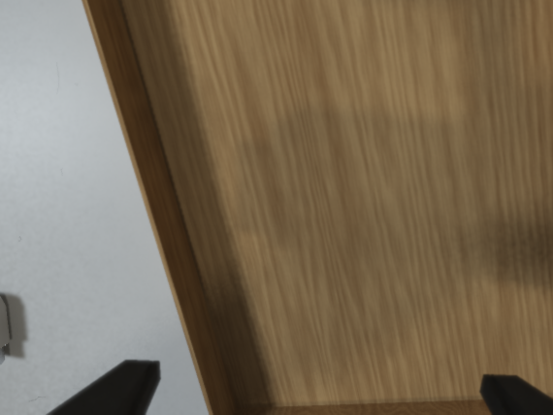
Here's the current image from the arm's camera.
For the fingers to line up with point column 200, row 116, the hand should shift 48 mm left.
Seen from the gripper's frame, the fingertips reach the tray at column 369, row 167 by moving 23 mm right, 38 mm up and 73 mm forward.
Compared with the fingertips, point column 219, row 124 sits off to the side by 40 mm left.
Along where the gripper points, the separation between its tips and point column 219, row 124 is 85 mm.
